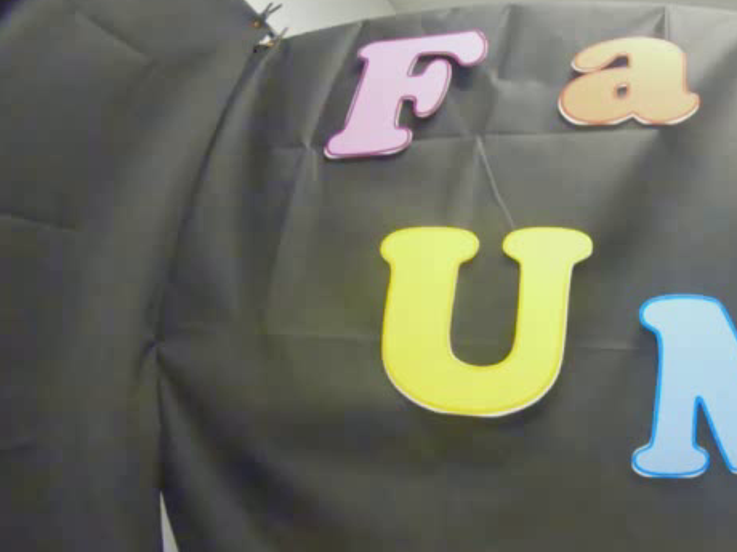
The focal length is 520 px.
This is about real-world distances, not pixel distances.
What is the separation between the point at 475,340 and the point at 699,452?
0.416 meters

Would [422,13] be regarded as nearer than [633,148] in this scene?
No

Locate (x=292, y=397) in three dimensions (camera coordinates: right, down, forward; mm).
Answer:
(-155, 242, 940)

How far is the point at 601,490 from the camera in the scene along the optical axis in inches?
26.07

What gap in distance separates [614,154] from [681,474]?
0.625 metres

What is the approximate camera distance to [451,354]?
0.815 metres

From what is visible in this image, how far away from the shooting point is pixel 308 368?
3.067ft

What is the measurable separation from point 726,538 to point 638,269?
0.529 metres

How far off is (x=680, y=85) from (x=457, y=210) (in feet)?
1.637

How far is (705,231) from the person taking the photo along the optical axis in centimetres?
68.0

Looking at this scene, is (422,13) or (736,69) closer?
(736,69)

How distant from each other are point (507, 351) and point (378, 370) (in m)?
0.224

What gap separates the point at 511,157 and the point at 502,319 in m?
0.333

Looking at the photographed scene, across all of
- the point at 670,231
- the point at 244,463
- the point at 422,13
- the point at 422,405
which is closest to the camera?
the point at 670,231

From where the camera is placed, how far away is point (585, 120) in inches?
33.40

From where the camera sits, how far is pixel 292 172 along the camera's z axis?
1098 millimetres

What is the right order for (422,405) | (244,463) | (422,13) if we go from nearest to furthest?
1. (422,405)
2. (244,463)
3. (422,13)

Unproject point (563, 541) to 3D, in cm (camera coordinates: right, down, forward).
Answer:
(27.6, 48.6, 67.7)

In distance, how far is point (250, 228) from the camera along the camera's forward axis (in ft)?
3.593

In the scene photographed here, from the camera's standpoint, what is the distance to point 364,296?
91.6cm

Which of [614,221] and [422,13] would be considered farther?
[422,13]

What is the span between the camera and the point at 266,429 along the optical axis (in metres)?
0.957

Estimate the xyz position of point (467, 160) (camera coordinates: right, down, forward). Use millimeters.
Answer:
(166, -240, 920)
